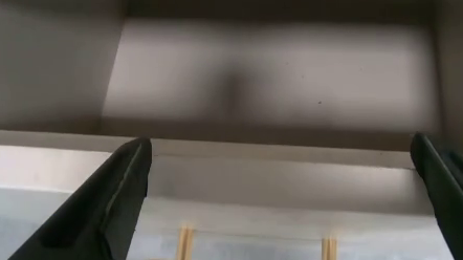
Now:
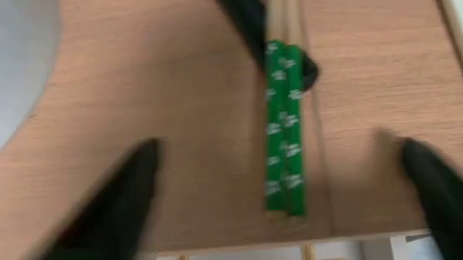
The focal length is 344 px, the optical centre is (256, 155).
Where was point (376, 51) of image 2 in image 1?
out of view
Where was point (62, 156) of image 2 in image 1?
out of view
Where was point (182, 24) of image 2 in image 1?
out of view
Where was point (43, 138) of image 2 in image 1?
out of view
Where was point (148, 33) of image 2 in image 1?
out of view
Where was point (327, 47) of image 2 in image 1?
out of view
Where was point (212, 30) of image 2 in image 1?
out of view
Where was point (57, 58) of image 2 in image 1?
out of view
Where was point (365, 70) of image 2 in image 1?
out of view
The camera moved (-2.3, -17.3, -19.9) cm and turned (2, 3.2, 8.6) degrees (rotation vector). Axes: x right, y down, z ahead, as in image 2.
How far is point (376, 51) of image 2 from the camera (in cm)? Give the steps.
In image 1: out of view, so can't triangulate
Estimated depth ≈ 17.2 cm
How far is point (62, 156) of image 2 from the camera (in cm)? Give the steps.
In image 1: out of view, so can't triangulate
Estimated depth ≈ 15.7 cm
